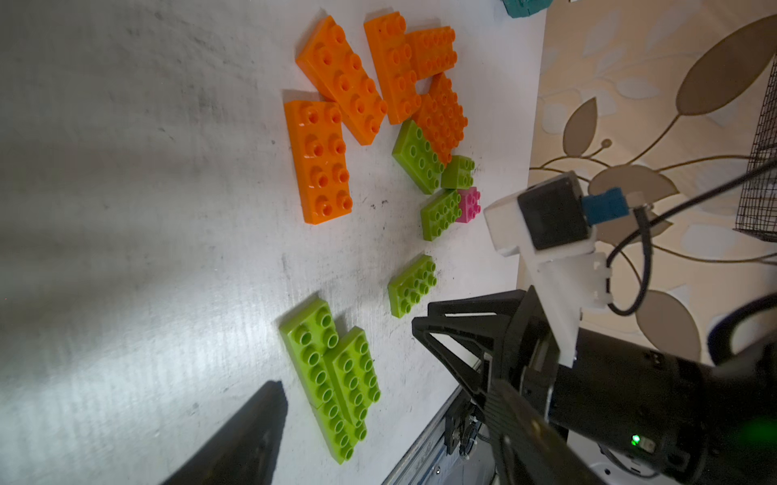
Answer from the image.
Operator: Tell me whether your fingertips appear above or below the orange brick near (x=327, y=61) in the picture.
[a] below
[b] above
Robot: a
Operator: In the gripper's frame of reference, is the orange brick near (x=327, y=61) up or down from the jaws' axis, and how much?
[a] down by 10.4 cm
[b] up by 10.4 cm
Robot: b
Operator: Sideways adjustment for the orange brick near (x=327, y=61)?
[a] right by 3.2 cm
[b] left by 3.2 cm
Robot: b
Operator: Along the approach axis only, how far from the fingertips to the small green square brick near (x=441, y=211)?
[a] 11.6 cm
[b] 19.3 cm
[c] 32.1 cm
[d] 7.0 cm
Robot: b
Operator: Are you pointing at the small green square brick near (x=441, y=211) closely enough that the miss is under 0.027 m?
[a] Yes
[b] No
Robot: b
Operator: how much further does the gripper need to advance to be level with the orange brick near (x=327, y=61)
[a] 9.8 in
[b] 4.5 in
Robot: b
